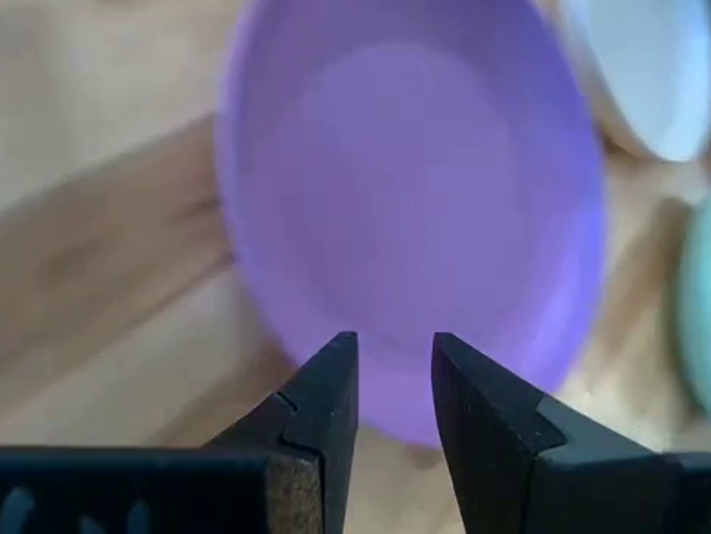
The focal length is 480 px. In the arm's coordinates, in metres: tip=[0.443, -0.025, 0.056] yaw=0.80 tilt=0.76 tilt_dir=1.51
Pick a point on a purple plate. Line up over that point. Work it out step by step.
Purple plate: at (411, 168)
Going straight down, the gripper lands at: (274, 346)
Gap right in the picture ≈ 0.060 m
Gap up in the picture ≈ 0.072 m
Picture right, in the arm's axes = (cos(yaw), sin(yaw)) = (cos(0.80), sin(0.80)) = (0.697, 0.717)
Picture up, in the arm's axes = (-sin(yaw), cos(yaw)) = (-0.717, 0.697)
Move = gap right × picture right + gap up × picture up = 0.060 × (0.697, 0.717) + 0.072 × (-0.717, 0.697) = (-0.010, 0.093) m
Target = tip + move = (0.443, -0.025) + (-0.010, 0.093) = (0.433, 0.068) m
Length of the move = √((-0.010)² + 0.093²) = 0.094 m
Lined up to begin with (within 0.02 m)? 0.094 ≥ 0.02, so no
